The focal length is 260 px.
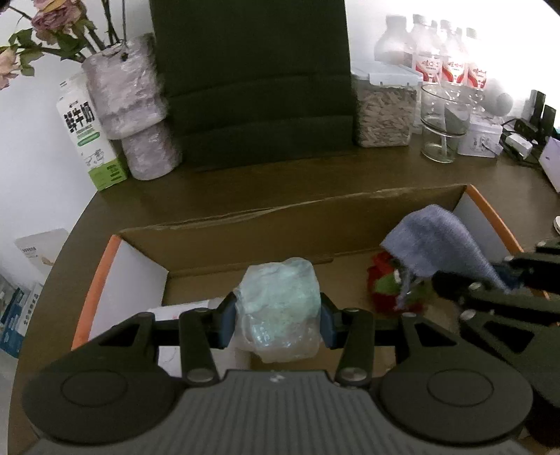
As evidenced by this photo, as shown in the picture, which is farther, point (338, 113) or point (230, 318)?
point (338, 113)

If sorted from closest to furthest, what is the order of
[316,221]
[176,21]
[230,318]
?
[230,318], [316,221], [176,21]

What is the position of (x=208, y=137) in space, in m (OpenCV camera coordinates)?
(-0.103, -0.143, 0.360)

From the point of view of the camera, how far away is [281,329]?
0.414 feet

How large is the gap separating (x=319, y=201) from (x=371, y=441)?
0.175 m

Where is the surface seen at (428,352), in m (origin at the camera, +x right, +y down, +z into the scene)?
(0.044, 0.035, 0.062)

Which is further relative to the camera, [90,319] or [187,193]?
[187,193]

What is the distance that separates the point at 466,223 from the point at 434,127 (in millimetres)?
206

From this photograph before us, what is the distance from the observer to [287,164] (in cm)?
38.0

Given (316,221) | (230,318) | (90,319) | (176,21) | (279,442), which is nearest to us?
(279,442)

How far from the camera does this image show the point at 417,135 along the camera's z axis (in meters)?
0.391

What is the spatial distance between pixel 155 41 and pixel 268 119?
201 millimetres

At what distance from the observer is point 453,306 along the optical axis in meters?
0.187

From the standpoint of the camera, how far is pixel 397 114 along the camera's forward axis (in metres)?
0.337

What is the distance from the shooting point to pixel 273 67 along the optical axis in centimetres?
28.9

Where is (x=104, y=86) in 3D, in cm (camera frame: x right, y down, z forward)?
(-25.1, -21.4, 27.2)

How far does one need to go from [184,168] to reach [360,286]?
1.132ft

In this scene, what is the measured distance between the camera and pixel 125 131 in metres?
0.326

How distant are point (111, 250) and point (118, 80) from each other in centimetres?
25.9

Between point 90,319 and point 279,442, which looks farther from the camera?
point 90,319

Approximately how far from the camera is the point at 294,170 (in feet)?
1.197

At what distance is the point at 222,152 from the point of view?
0.378 meters

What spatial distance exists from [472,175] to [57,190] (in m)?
0.943
